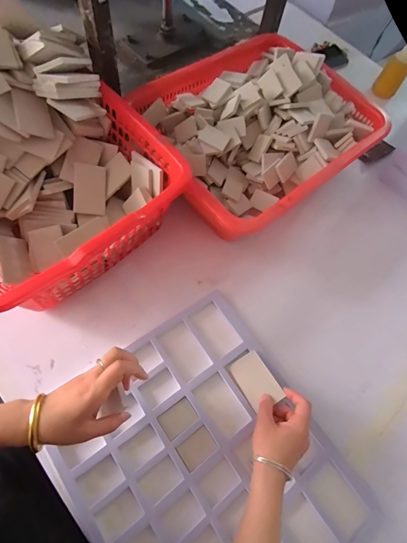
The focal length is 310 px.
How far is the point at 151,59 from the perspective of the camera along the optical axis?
70.0 cm

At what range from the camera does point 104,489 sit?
1.413 ft

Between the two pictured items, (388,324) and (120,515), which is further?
(388,324)

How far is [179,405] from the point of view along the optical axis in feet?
1.610

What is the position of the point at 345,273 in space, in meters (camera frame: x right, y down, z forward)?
(0.290, 0.004, 0.638)

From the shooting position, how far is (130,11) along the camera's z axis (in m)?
0.791

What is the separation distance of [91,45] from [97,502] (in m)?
0.695

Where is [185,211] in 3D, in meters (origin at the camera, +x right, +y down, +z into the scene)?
(-0.037, -0.124, 0.645)

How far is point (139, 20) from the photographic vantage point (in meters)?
0.800

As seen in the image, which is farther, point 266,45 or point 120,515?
point 266,45

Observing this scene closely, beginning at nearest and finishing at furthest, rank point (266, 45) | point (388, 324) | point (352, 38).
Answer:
point (388, 324) < point (266, 45) < point (352, 38)

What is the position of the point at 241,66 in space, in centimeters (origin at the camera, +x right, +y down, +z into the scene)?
(8.3, -44.5, 68.0)

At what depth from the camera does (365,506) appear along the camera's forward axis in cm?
45.3

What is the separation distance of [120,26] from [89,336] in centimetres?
78.1

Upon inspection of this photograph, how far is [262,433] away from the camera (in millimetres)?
420

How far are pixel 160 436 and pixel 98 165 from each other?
1.555 ft

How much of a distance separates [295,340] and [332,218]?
27.9 cm

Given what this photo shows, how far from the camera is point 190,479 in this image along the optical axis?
1.471 ft

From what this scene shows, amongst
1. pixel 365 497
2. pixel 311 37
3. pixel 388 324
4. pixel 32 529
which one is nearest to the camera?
pixel 32 529

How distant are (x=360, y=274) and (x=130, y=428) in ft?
1.688

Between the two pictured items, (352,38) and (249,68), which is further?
(352,38)

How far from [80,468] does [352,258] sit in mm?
603

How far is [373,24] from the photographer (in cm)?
120.3
